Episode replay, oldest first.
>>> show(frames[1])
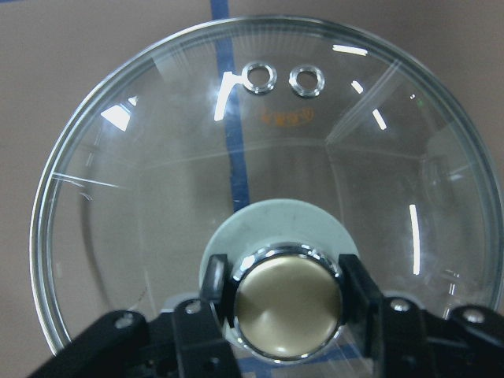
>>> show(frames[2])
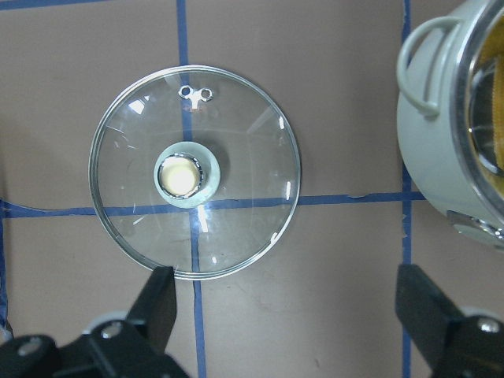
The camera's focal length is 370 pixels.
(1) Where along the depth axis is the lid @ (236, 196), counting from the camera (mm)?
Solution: 413
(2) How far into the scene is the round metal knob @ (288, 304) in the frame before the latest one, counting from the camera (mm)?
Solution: 127
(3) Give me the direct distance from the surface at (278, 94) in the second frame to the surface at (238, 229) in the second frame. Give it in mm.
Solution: 156
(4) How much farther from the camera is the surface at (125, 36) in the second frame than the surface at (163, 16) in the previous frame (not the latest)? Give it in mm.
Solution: 191
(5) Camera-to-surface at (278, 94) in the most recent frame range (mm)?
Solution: 401
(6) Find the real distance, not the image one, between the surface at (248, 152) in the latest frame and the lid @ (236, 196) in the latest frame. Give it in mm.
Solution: 50
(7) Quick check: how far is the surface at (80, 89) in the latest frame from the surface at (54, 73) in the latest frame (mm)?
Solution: 35
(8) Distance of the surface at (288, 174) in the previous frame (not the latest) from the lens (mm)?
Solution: 228
